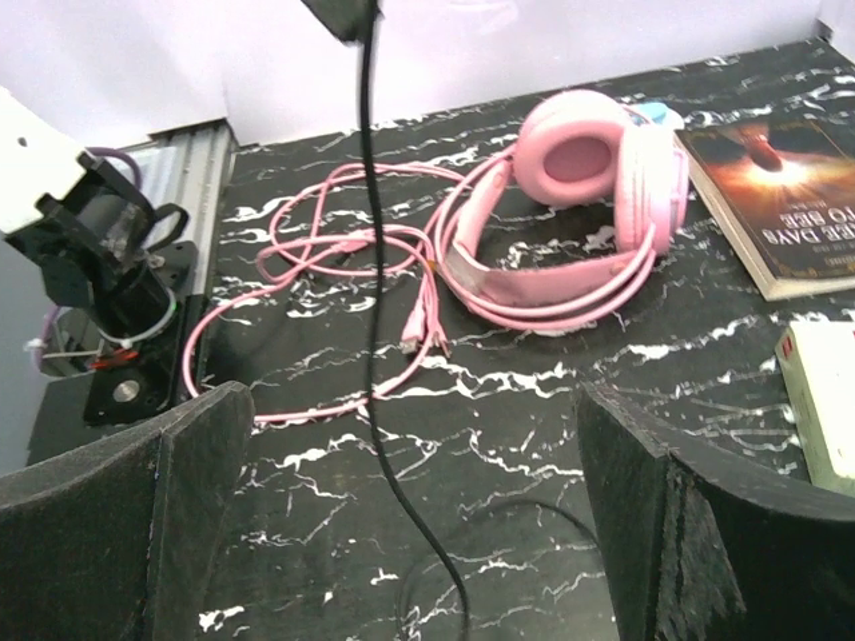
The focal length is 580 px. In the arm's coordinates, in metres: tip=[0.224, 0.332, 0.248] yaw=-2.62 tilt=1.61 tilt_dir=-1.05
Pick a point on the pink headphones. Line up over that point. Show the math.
Pink headphones: pixel (583, 156)
Going straight down, the gripper lands at: (475, 636)
Offset right in the picture ≈ 0.117 m
Offset up in the picture ≈ 0.352 m
Picture right, in the arm's axes = (cos(yaw), sin(yaw)) = (cos(-2.62), sin(-2.62)) = (-0.867, -0.498)
Picture up, in the arm's axes = (-sin(yaw), cos(yaw)) = (0.498, -0.867)
Move = offset right × picture right + offset up × picture up = 0.117 × (-0.867, -0.498) + 0.352 × (0.498, -0.867) = (0.074, -0.363) m
Target = tip + move = (0.224, 0.332) + (0.074, -0.363) = (0.298, -0.031) m
Length of the move = √(0.074² + (-0.363)²) = 0.370 m
Lined up already (within 0.02 m)? 0.370 ≥ 0.02, so no
